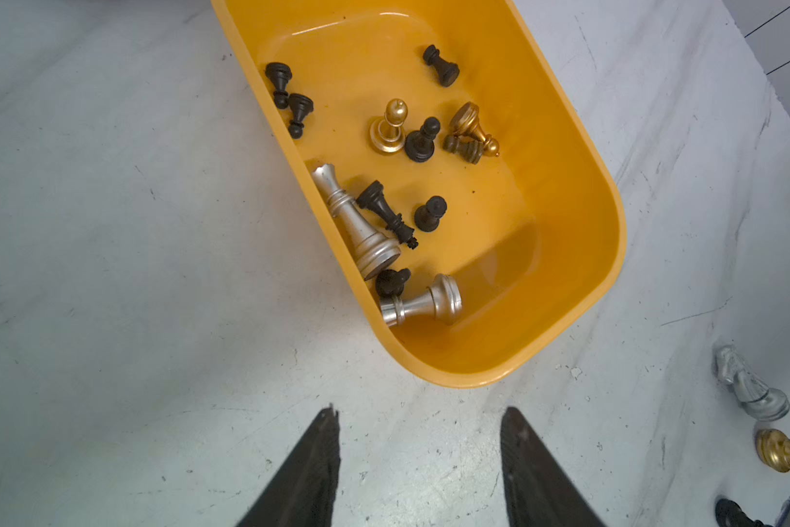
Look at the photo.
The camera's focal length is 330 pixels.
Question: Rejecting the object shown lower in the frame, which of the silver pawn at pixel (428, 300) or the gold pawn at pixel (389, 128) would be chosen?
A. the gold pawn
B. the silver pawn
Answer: A. the gold pawn

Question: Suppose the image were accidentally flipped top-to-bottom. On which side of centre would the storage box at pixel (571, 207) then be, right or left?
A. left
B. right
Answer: B. right

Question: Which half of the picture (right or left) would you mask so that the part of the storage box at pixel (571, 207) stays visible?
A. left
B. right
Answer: A. left

